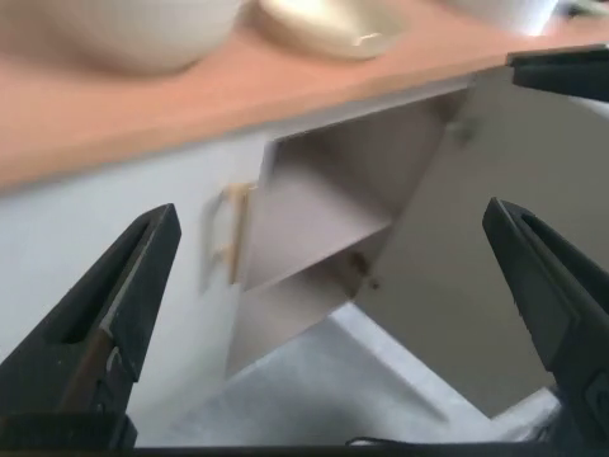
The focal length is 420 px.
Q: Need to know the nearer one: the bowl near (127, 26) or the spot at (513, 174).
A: the bowl near (127, 26)
